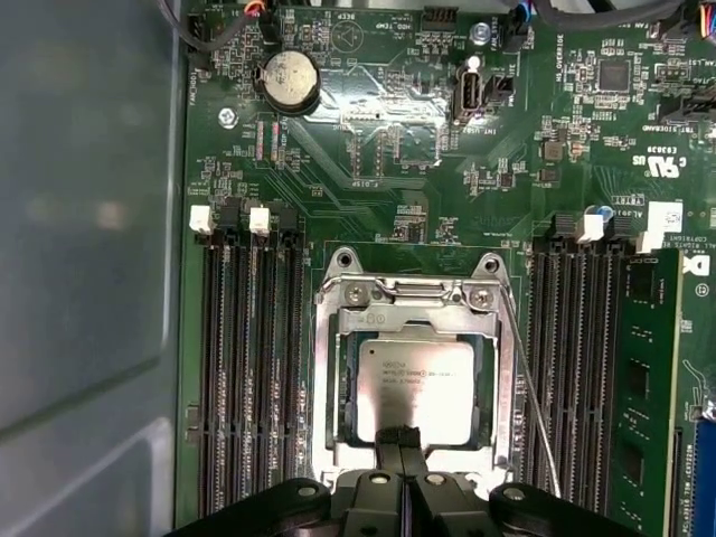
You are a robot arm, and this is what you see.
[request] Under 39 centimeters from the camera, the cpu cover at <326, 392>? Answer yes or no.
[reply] yes
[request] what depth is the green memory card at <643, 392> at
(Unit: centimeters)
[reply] approximately 14.9 centimeters
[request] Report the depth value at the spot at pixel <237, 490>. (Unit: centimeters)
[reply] approximately 16.9 centimeters
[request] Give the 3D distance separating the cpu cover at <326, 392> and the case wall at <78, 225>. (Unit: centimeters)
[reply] approximately 10.0 centimeters
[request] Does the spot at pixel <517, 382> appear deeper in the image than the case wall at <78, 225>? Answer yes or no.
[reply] yes
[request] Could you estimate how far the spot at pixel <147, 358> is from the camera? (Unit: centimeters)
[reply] approximately 14.9 centimeters
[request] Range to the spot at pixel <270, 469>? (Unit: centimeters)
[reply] approximately 16.9 centimeters
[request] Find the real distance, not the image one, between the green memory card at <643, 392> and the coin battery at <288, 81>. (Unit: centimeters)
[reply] approximately 16.6 centimeters
